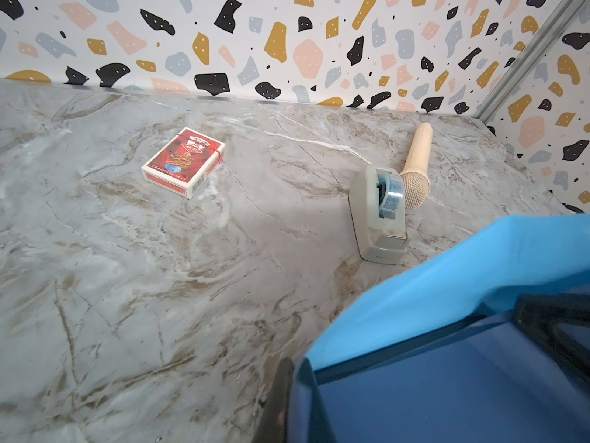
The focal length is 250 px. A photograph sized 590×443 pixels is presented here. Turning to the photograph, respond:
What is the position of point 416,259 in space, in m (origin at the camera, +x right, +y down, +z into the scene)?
(0.158, 0.047, 0.318)

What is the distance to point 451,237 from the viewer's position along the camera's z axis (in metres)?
0.355

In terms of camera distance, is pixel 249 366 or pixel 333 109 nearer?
pixel 249 366

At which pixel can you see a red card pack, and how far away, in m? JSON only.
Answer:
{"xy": [183, 163], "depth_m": 0.302}

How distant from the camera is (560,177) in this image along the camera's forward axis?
0.529m

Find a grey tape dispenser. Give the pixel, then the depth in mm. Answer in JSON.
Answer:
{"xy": [380, 215], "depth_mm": 301}

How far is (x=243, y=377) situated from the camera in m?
0.204

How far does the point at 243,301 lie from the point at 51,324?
0.153 metres

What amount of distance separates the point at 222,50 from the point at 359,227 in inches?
13.90

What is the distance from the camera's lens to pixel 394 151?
454mm

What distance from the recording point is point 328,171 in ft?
1.256

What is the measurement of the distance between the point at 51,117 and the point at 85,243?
7.83 inches

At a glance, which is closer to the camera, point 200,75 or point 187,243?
point 187,243

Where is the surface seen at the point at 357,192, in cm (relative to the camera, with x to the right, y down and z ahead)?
(8.3, -3.5, 33.1)

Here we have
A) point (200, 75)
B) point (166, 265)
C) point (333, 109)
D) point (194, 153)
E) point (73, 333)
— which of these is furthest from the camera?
point (333, 109)

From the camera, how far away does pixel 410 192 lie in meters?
0.337

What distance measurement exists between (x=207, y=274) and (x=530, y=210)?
54.6cm

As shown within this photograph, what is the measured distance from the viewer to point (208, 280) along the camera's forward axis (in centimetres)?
24.6

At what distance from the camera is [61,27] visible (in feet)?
1.155
